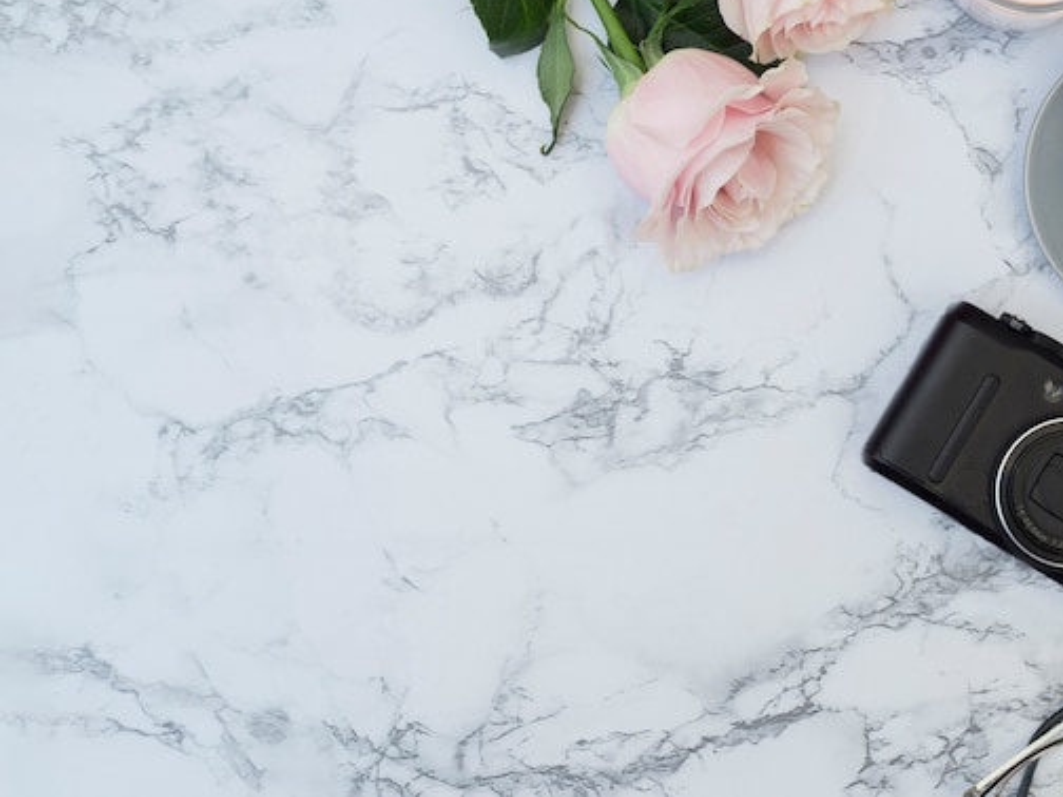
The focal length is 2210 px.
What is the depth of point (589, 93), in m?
0.79
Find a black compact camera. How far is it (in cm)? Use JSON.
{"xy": [1042, 454], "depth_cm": 76.3}
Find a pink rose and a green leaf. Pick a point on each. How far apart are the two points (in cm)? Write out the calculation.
Pink rose: at (720, 152), depth ≈ 71.2 cm
Green leaf: at (555, 68), depth ≈ 76.5 cm
Difference across the image ≈ 6.5 cm
Depth difference = 76.5 - 71.2 = 5.3 cm
Distance = sqrt(difference across the image^2 + depth difference^2) = sqrt(6.5^2 + 5.3^2) = 8.4 cm
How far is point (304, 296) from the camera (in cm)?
80.2
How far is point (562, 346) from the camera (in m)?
0.80
